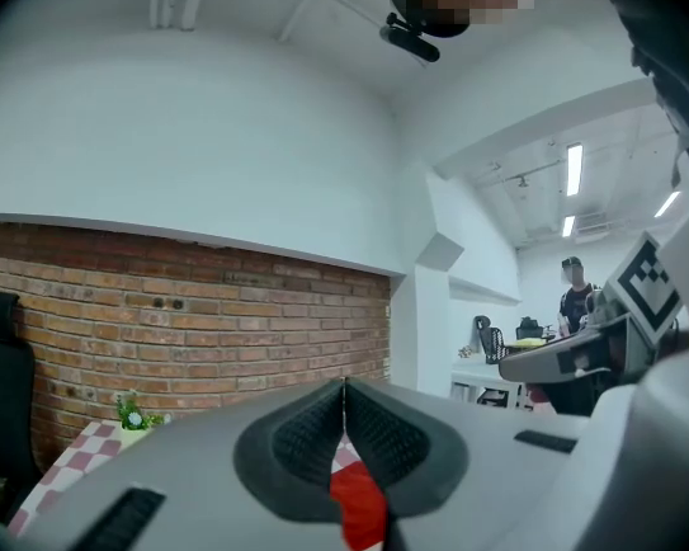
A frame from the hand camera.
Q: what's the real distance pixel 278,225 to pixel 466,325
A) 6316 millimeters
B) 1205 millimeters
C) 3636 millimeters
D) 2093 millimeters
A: D
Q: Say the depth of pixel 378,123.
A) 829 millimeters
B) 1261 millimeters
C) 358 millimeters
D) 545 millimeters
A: B
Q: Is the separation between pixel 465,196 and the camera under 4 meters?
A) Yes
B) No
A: A
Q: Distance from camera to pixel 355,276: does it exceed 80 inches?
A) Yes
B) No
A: B
